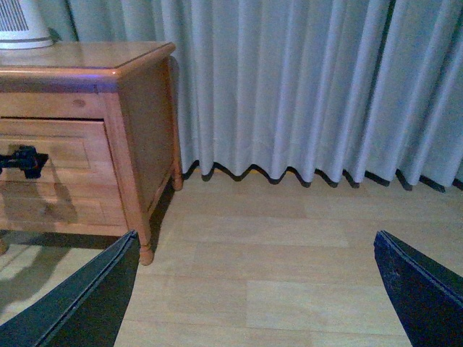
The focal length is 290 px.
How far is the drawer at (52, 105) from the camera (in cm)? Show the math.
Real size ≈ 4.7 cm
Endpoints: (52, 92), (52, 117)
Size in pixels = 117 - 92 = 25 px
Distance = focal length * real size / size in pixels = 290 * 4.7 / 25 = 54.5 cm
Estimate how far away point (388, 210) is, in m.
0.964
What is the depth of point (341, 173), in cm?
117.5
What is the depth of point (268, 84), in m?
0.922
